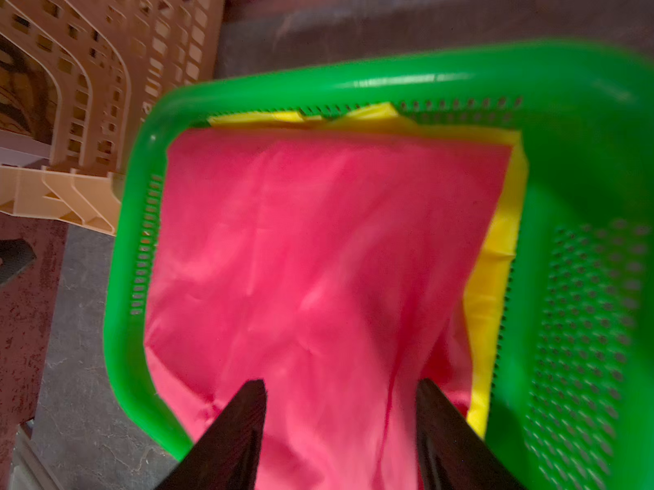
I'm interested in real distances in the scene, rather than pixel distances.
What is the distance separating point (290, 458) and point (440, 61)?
209 millimetres

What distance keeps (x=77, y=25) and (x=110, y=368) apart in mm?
350

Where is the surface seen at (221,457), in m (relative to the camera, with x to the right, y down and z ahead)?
(-0.025, 0.046, 0.066)

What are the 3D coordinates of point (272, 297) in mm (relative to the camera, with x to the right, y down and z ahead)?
(-34, 31, 174)

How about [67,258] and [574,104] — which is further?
[67,258]

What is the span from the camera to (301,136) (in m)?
0.18

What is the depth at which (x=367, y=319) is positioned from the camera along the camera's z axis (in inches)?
5.42

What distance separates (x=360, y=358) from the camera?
136mm

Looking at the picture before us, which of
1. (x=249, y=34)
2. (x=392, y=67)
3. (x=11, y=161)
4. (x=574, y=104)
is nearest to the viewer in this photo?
(x=574, y=104)

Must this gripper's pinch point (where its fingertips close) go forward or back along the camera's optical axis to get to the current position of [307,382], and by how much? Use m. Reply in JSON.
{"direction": "forward", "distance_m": 0.052}

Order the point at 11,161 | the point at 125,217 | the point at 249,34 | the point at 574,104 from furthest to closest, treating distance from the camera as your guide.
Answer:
the point at 11,161
the point at 249,34
the point at 125,217
the point at 574,104

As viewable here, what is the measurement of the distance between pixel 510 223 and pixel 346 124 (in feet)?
0.37

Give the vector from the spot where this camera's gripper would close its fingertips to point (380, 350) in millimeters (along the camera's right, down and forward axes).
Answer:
(23, -2, 38)

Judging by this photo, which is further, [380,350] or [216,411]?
[216,411]

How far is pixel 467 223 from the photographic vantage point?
0.13 m

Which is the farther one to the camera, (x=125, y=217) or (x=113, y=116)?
(x=113, y=116)

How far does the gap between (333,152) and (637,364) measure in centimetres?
16.0

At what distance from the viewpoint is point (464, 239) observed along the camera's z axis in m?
0.13

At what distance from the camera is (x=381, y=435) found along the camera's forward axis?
0.417 ft

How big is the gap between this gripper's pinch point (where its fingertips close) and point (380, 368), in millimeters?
43

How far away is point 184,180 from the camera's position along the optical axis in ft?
0.76

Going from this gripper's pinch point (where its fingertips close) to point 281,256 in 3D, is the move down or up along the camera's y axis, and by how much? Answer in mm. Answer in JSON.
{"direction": "up", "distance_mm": 43}

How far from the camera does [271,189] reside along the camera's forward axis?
18.2 centimetres

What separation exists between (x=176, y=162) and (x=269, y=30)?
210 millimetres

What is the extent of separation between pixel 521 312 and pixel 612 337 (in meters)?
0.08

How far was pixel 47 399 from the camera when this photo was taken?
0.53 metres

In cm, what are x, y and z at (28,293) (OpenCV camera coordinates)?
(-58.4, 8.9, 55.3)
